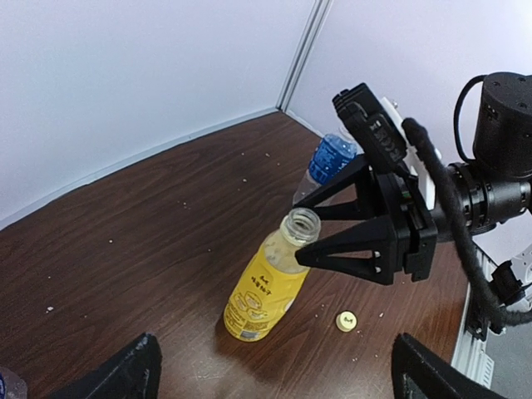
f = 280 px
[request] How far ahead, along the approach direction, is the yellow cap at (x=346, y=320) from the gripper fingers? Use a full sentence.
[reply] Only counting the approach direction, the yellow cap at (x=346, y=320) is forward of the fingertip plane by 22.8 cm.
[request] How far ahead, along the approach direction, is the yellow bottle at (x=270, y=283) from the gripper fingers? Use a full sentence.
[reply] Only counting the approach direction, the yellow bottle at (x=270, y=283) is forward of the fingertip plane by 13.2 cm.
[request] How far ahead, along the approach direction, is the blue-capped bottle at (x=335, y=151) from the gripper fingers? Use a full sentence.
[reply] Only counting the approach direction, the blue-capped bottle at (x=335, y=151) is forward of the fingertip plane by 34.8 cm.
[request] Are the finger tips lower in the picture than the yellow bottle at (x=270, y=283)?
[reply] Yes.
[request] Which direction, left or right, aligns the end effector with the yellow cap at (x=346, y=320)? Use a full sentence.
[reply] The yellow cap at (x=346, y=320) lies to the gripper's right.
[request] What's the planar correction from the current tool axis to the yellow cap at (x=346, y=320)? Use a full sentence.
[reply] The sideways and vertical offset from the gripper's axis to the yellow cap at (x=346, y=320) is 10.8 cm to the right and 23.3 cm down.
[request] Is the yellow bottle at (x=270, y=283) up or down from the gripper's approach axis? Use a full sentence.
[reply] For pointing at the yellow bottle at (x=270, y=283), the required vertical shift in gripper coordinates is down.
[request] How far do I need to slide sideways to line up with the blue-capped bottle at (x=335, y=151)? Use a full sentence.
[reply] For the fingers to line up with the blue-capped bottle at (x=335, y=151), the hand should shift 9.0 cm to the right.
